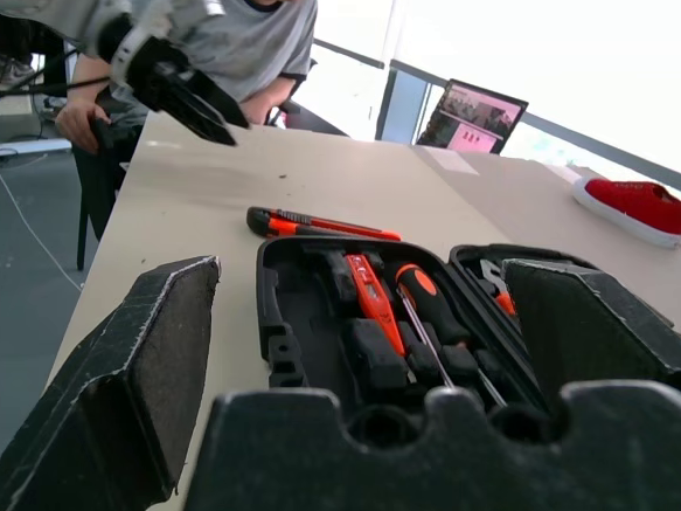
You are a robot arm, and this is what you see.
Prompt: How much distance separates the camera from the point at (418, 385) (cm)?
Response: approximately 24.0 cm

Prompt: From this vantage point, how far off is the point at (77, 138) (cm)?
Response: approximately 81.0 cm

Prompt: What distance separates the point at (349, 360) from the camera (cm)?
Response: approximately 25.7 cm

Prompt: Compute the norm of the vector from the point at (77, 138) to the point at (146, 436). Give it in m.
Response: approximately 0.901 m

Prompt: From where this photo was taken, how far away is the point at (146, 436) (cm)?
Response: approximately 6.2 cm

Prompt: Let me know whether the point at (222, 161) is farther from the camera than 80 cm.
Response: no

